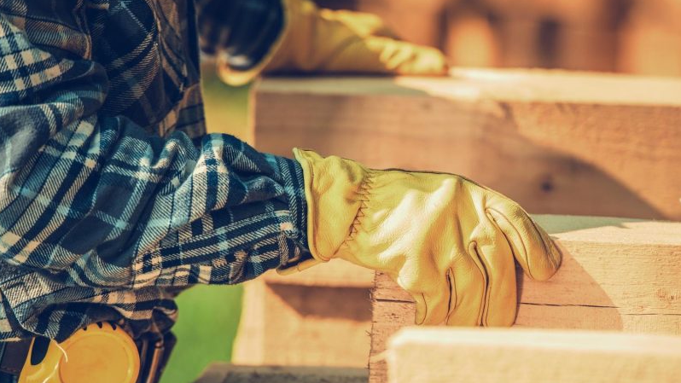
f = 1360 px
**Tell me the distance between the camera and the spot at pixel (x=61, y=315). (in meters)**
1.093 m

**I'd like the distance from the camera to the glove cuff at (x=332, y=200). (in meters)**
1.067 m

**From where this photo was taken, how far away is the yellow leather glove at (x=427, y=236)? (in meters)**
1.060 m

